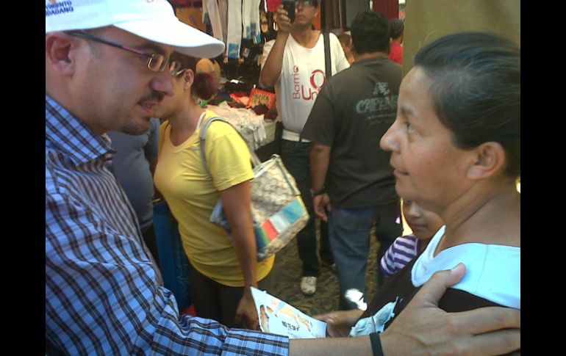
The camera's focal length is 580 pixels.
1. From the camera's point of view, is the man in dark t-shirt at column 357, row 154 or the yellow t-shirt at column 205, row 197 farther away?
the man in dark t-shirt
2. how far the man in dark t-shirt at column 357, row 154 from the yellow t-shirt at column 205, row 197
0.78 m
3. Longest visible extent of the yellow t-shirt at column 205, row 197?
0.59 m
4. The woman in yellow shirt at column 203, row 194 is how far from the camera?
1.96 m
